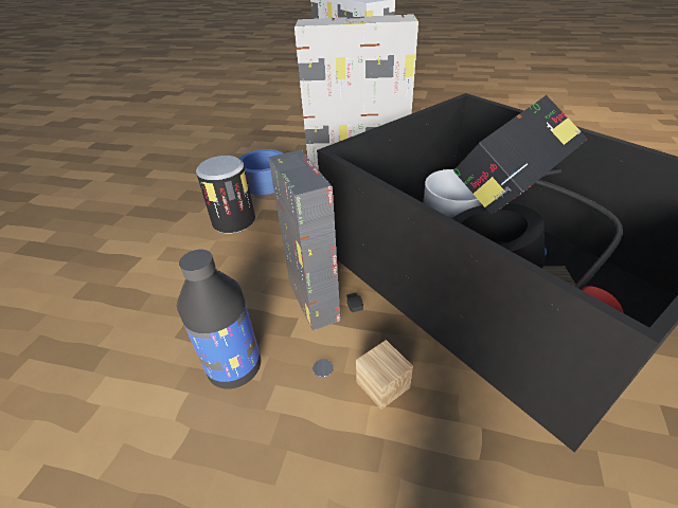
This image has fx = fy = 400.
Which is farther away in this picture, the cube @ (384, 374) or the box @ (354, 74)? Answer: the box
Which is farther away in this picture, the bottle @ (217, 322) or the coin @ (322, 368)? Answer: the coin
Which is farther away in this picture, the point at (257, 5) or the point at (313, 237)? Answer: the point at (257, 5)
Which is farther away in this picture, the point at (375, 206) or the point at (403, 2)? Answer: the point at (403, 2)
Which is farther away in this picture, the point at (460, 15) or the point at (520, 219)? Answer: the point at (460, 15)
How far does the point at (531, 360) lie from the point of view of this shot? Answer: 37.7 centimetres
